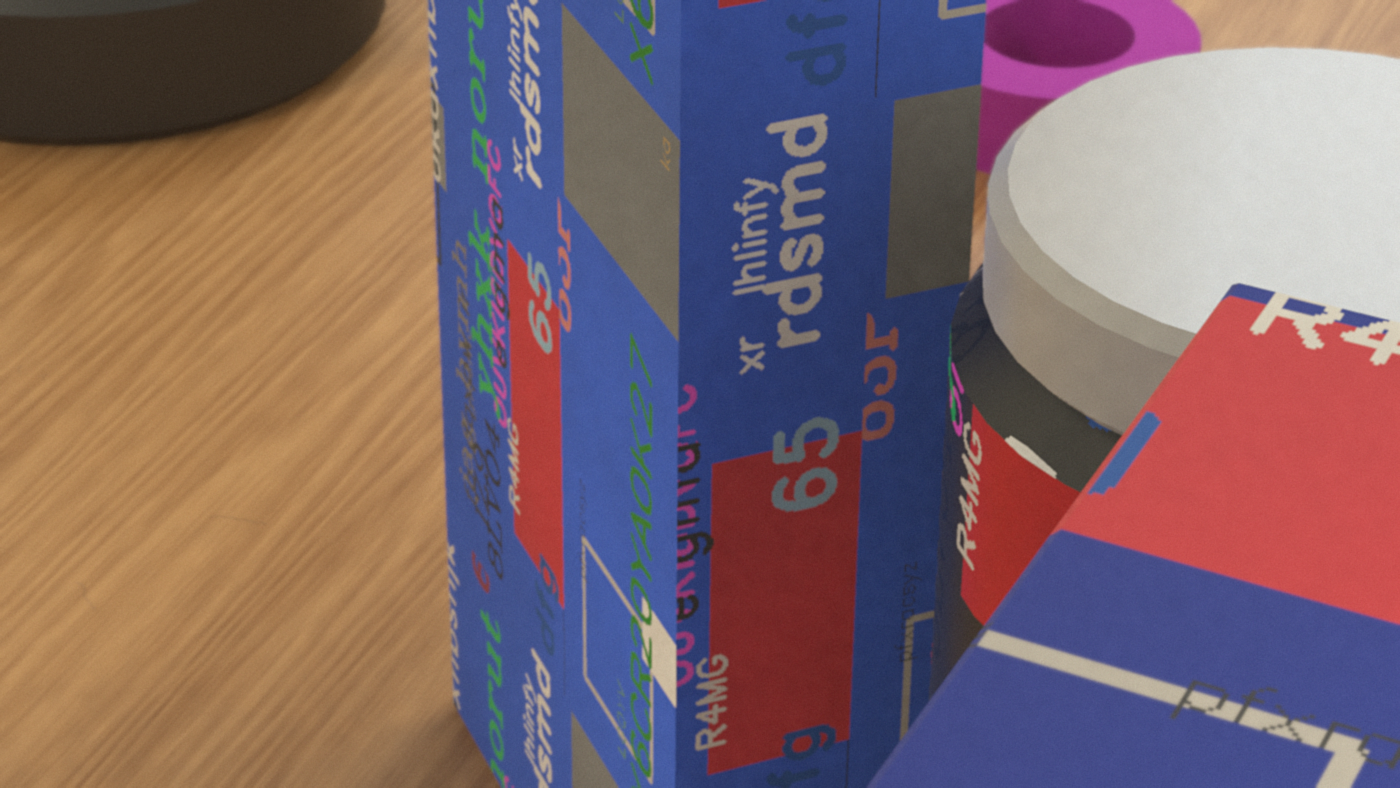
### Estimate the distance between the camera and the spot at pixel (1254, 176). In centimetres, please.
36.3

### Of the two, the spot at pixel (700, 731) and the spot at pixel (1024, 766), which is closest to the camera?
spot at pixel (1024, 766)

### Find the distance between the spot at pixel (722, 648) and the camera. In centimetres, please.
42.4

